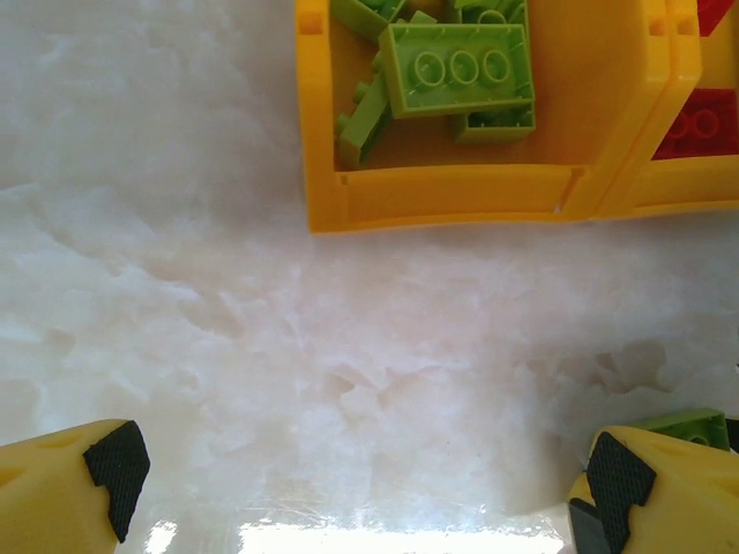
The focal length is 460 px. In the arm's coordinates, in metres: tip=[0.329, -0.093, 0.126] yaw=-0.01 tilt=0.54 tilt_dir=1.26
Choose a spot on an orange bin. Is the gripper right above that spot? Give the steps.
Orange bin: at (619, 66)
Spot straight below the gripper: (319, 371)
Offset right in the picture ~ 0.099 m
Offset up in the picture ~ 0.115 m
Picture right, in the arm's axes = (cos(yaw), sin(yaw)) = (cos(-0.01), sin(-0.01)) = (1.000, -0.010)
Picture up, in the arm's axes = (-sin(yaw), cos(yaw)) = (0.010, 1.000)
Move = offset right * picture right + offset up * picture up = 0.099 * (1.000, -0.010) + 0.115 * (0.010, 1.000) = (0.100, 0.114) m
Target = tip + move = (0.329, -0.093) + (0.100, 0.114) = (0.429, 0.021) m
Length of the move = sqrt(0.100**2 + 0.114**2) = 0.152 m
Lined up (within 0.02 m)? 0.152 >= 0.02, so no
